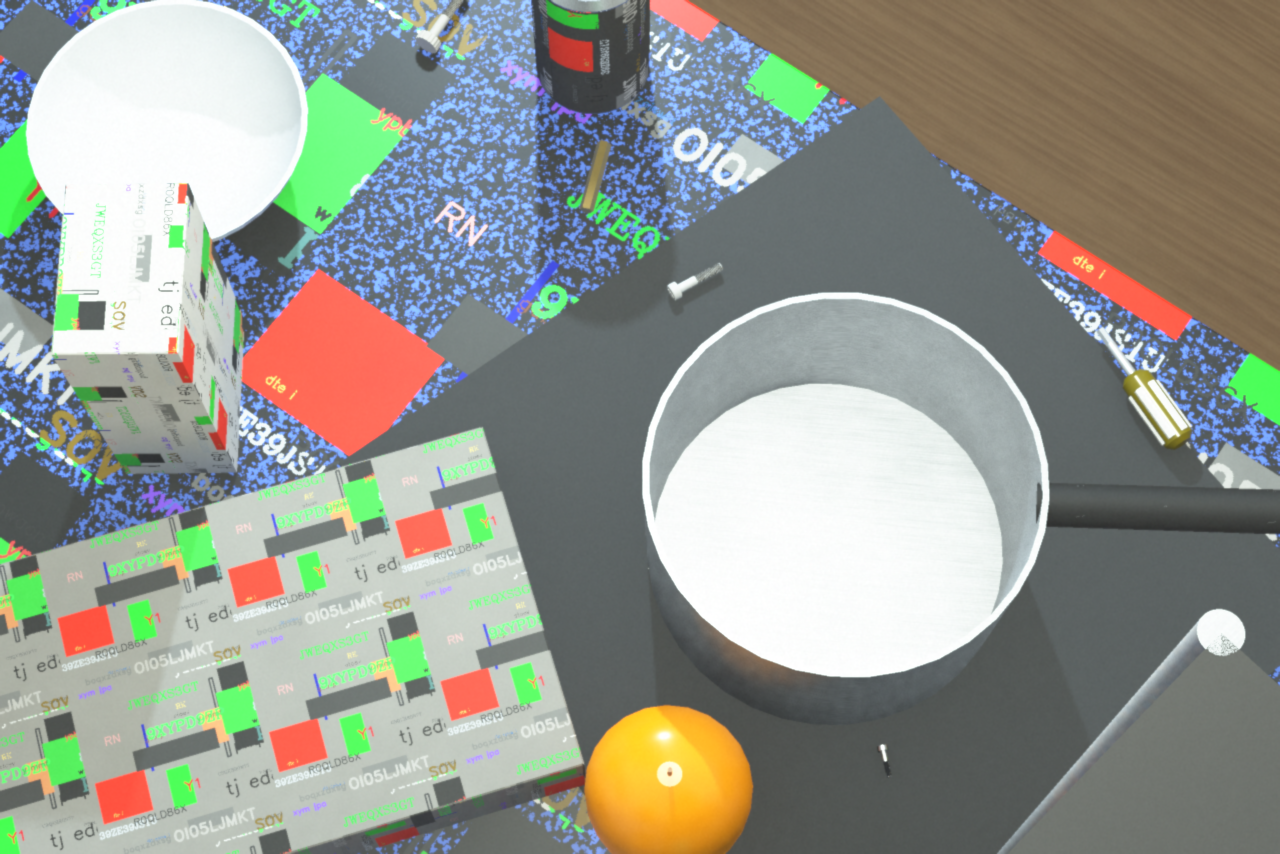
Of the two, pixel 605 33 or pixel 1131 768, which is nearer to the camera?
pixel 1131 768

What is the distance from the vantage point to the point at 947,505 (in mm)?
1232

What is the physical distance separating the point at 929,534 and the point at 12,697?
485 mm

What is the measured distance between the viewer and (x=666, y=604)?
1.170 meters

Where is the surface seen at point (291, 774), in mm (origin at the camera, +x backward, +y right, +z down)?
(-1133, -173, 173)

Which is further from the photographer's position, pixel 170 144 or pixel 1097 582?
pixel 170 144

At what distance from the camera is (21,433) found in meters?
1.252

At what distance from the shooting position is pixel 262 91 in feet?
4.279

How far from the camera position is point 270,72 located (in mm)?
1296

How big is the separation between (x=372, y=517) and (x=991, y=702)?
339 mm

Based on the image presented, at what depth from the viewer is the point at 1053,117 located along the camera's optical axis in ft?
6.970

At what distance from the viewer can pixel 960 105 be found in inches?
83.80

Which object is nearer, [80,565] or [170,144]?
[80,565]

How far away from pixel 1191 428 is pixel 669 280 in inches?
11.82

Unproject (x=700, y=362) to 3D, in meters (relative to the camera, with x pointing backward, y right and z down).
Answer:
(-1.153, 0.031, -0.033)

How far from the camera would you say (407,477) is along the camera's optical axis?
118.8 cm

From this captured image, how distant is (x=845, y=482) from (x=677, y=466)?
92 mm
